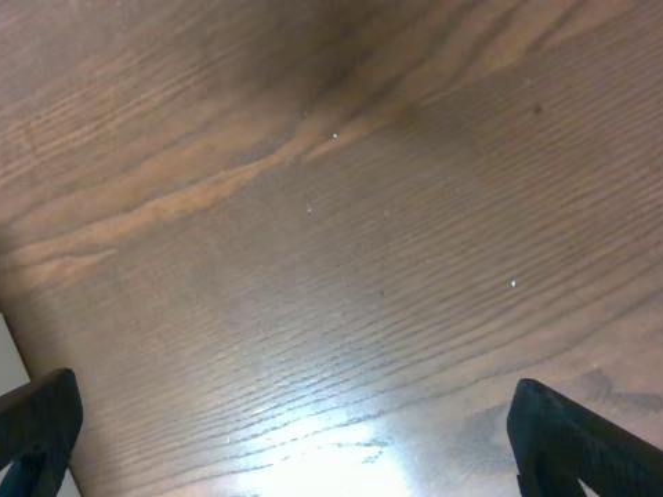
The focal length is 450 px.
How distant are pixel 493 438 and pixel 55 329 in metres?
0.292

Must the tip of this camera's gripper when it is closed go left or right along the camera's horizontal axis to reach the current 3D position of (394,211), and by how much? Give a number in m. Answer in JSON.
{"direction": "right", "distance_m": 0.046}

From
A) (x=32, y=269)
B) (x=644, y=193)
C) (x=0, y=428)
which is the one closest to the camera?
(x=0, y=428)

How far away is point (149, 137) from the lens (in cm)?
28.7

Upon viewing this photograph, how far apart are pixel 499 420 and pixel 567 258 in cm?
10.2

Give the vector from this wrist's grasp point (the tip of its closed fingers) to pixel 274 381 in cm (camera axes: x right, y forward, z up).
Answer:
(-2.8, 18.8, -5.0)

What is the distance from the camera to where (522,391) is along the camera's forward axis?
9.5 cm

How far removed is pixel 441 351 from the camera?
27.5 centimetres

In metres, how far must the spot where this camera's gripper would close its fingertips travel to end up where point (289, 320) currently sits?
0.188

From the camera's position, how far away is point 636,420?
0.267 meters

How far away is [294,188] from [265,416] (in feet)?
0.478

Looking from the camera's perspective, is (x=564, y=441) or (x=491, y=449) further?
(x=491, y=449)

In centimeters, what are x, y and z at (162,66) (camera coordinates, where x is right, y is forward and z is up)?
(-11.2, 28.6, 12.0)

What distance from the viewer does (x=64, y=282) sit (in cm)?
29.2

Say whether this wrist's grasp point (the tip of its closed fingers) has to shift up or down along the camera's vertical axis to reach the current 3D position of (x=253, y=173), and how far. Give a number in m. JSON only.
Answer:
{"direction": "up", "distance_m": 0.082}

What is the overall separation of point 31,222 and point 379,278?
241mm

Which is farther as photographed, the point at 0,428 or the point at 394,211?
the point at 394,211

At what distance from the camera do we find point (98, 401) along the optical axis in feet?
0.954

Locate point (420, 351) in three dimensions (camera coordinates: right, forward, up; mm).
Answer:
(53, 276, -62)

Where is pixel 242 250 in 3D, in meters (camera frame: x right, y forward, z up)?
(-0.057, 0.283, -0.001)

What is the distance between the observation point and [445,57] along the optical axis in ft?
0.898

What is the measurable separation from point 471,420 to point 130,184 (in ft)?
0.858

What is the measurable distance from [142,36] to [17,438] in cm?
28.7

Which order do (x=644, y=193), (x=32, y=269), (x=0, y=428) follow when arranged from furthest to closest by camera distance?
(x=32, y=269) → (x=644, y=193) → (x=0, y=428)

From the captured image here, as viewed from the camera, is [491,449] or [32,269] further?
[32,269]

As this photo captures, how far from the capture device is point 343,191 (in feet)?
0.914

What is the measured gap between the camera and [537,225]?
0.271 metres
